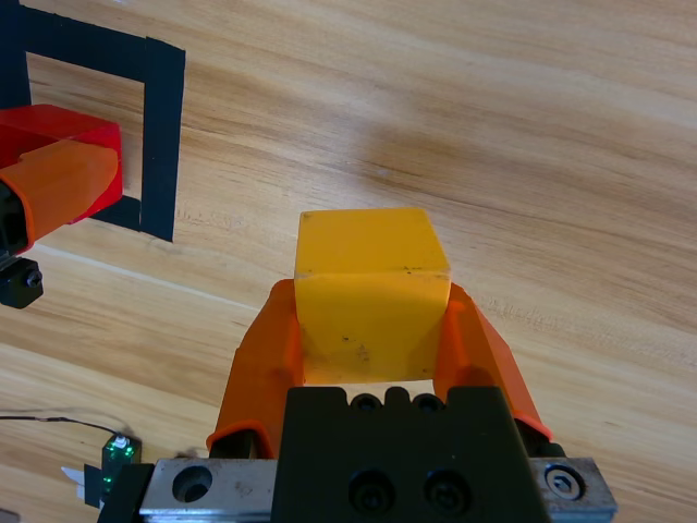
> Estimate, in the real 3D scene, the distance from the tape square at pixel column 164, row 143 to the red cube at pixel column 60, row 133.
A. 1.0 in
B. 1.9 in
B
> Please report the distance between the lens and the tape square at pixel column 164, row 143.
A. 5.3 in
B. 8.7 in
B
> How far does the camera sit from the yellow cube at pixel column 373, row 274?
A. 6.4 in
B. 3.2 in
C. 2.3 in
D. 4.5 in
D
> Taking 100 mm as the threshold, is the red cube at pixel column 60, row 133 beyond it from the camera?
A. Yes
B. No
A
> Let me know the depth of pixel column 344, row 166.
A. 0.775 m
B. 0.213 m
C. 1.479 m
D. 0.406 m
B
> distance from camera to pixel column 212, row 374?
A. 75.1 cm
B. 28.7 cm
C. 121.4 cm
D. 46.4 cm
B
